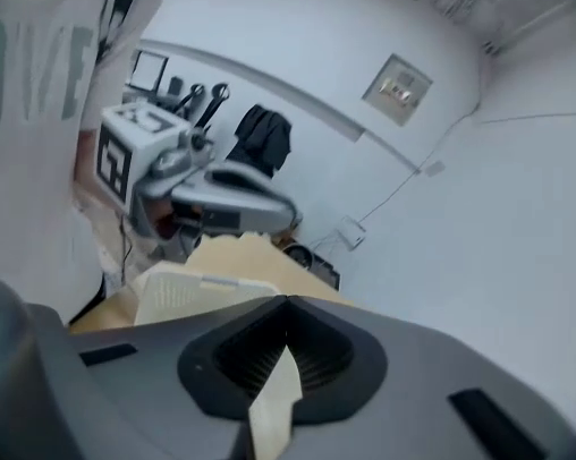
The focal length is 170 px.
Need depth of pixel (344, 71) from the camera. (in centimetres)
115.6
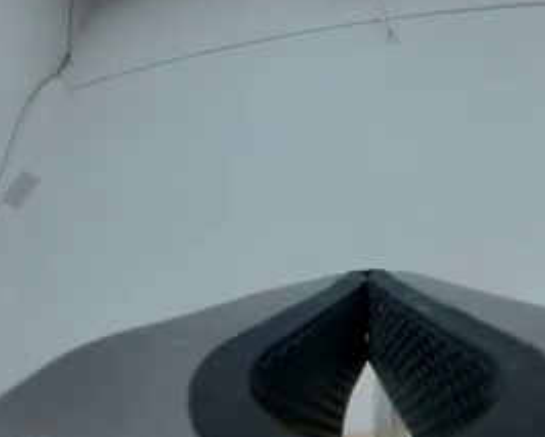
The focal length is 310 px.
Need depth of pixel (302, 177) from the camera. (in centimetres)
100.3
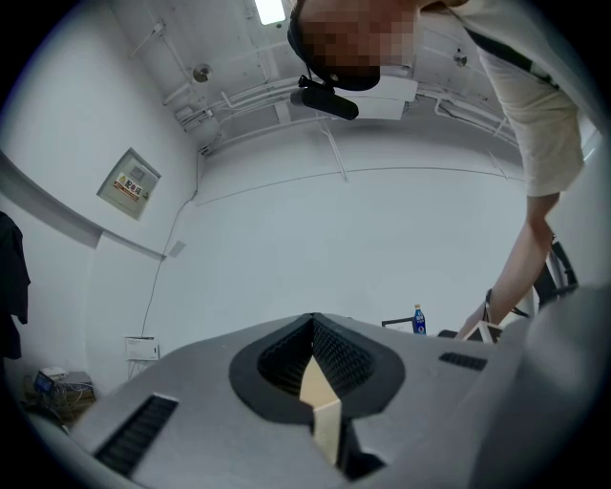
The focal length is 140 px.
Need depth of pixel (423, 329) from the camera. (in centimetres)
60.9
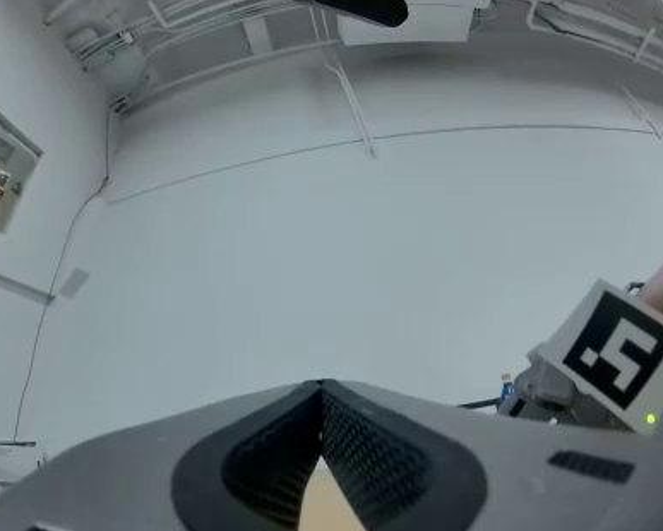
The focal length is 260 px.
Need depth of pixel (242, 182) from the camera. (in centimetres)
125.5
